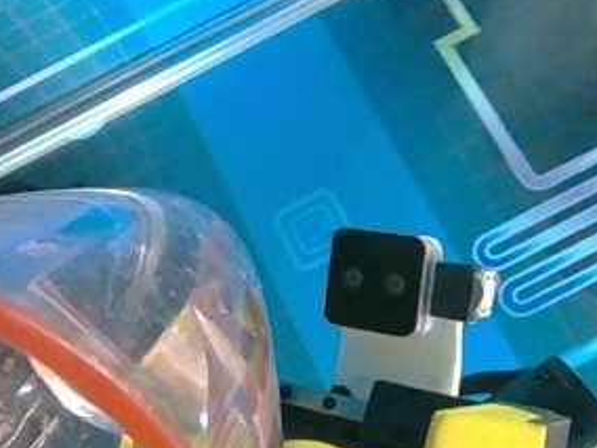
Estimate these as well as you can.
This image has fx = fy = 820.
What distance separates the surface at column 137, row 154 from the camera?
The surface at column 137, row 154 appears at a camera distance of 37.8 inches.
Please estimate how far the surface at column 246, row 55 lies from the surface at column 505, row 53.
The surface at column 505, row 53 lies at a distance from the surface at column 246, row 55 of about 11.7 inches.
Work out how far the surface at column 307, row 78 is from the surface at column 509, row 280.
The distance separating the surface at column 307, row 78 and the surface at column 509, row 280 is roughly 12.6 inches.
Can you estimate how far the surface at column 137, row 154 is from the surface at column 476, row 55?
The distance separating the surface at column 476, row 55 and the surface at column 137, row 154 is roughly 16.0 inches.
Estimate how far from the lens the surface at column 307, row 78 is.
The depth at the surface at column 307, row 78 is 37.5 inches.
